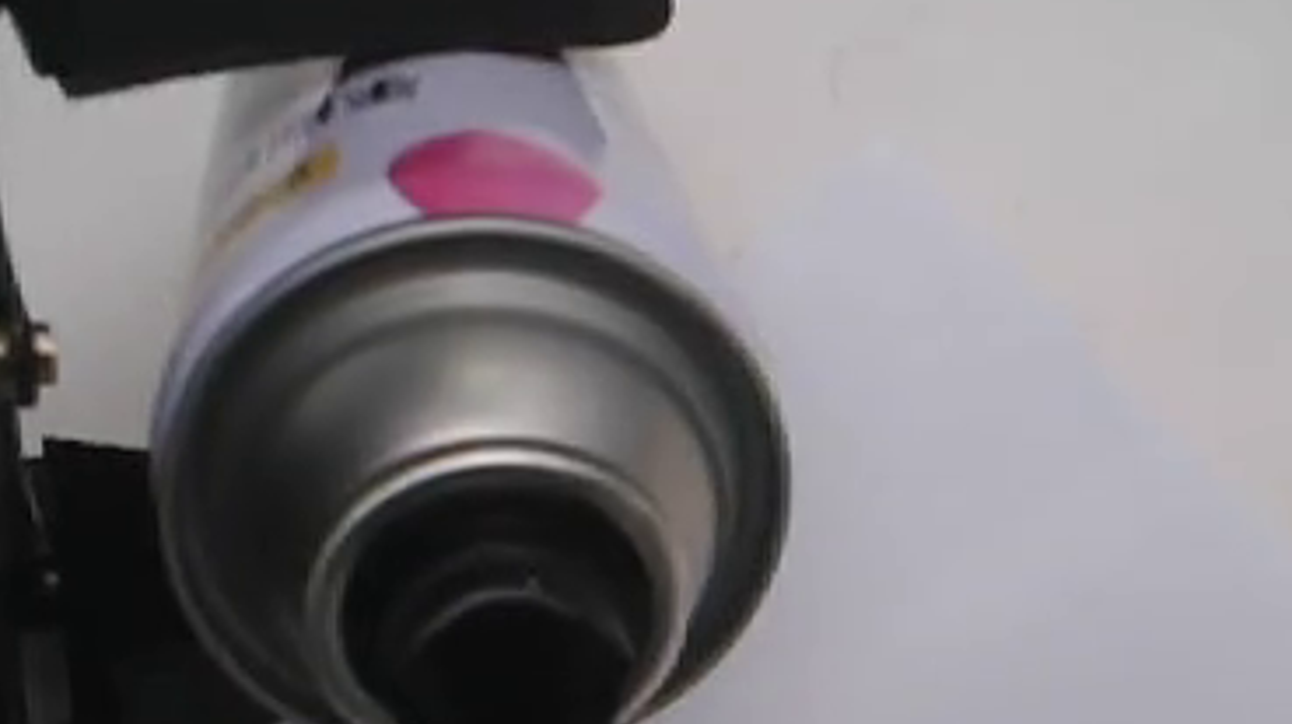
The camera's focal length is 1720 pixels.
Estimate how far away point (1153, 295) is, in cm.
25.8
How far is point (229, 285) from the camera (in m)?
0.149
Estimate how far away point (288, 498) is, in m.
0.147
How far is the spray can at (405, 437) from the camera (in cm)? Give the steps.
Real span: about 5.6 cm
Opposite edges: (155, 437), (782, 437)
Apparent span = 782 - 155 = 627 px
Distance = focal length * real span / apparent span = 1720 * 5.6 / 627 = 15.4 cm
